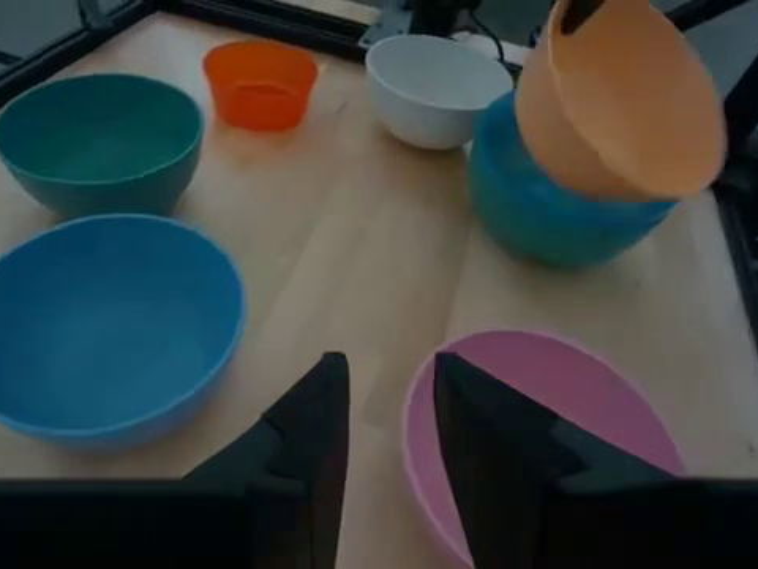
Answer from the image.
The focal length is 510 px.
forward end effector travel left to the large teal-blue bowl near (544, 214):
29 cm
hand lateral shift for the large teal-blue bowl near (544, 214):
14 cm to the right
